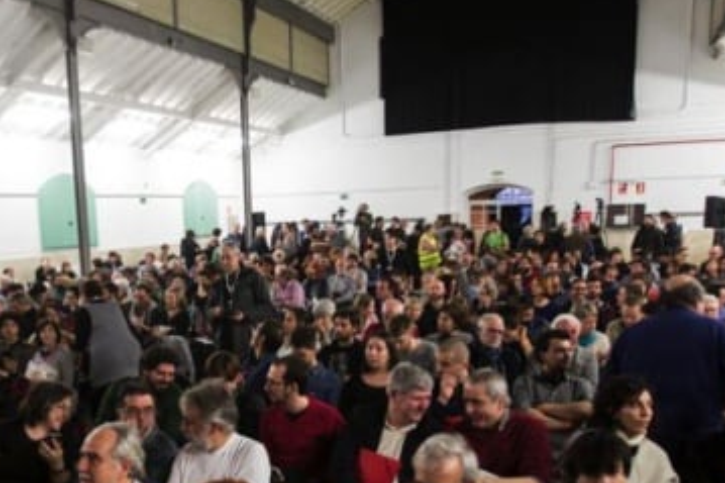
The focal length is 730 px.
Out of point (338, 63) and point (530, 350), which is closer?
point (530, 350)

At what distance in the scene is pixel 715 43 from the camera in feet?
48.6

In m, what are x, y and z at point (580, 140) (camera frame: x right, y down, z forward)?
(4.72, -2.13, 17.50)

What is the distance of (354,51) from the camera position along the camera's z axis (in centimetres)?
1919

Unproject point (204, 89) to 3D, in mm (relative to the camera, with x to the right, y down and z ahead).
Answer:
(-3576, -3328, 16471)

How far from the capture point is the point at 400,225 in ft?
43.7

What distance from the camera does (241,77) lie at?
1384cm

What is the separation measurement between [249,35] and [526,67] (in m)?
6.69

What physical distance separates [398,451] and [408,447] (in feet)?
0.26

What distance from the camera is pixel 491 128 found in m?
18.0

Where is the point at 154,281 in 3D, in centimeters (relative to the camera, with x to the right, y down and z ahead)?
(-234, 45, 790)

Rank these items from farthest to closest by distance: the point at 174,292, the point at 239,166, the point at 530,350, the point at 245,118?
the point at 239,166
the point at 245,118
the point at 174,292
the point at 530,350

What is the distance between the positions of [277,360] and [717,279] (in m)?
5.71

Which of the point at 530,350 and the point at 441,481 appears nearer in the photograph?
the point at 441,481

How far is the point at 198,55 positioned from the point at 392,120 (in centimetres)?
724

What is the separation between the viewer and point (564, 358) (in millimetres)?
4308

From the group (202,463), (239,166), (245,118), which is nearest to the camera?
(202,463)

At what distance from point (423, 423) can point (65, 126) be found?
1398cm

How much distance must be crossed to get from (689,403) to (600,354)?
127cm

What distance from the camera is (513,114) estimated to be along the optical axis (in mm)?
17725

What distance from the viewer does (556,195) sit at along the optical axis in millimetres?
17637

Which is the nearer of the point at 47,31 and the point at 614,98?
the point at 47,31

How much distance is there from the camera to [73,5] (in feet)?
29.5
